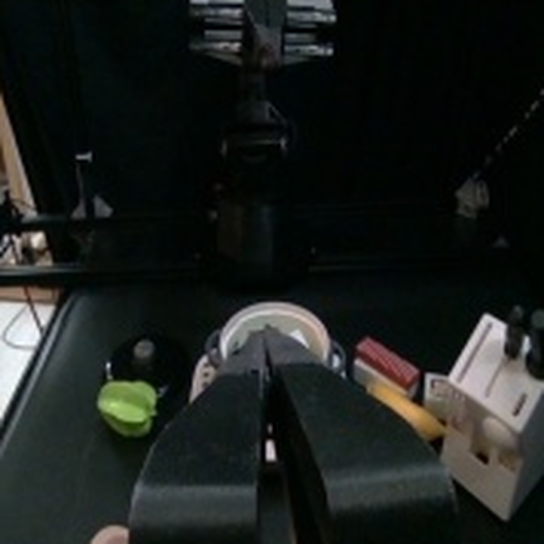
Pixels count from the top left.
Question: Estimate the true distance between the surface at <459, 108> and the surface at <136, 261>.
Answer: approx. 0.551 m

Question: In this picture, how far from the camera is the surface at <68, 325>?
Answer: approx. 0.724 m

Question: Guess how far the surface at <459, 108> is from the lens.
Answer: approx. 0.800 m

Question: How much further away from here is the surface at <524, 267> than the surface at <41, 352>?
Answer: approx. 0.104 m

Question: Looking at this photo, what's the depth of the surface at <459, 337>?
Answer: approx. 0.653 m

Question: How far does the surface at <136, 261> lie from the point of view of this shot?
Answer: approx. 0.744 m

Question: What's the distance to the surface at <349, 242> from the camera position?
Answer: approx. 0.832 m

Question: I need the actual distance from the surface at <349, 242> to the surface at <459, 337>, not the on-screen one.
Answer: approx. 0.238 m

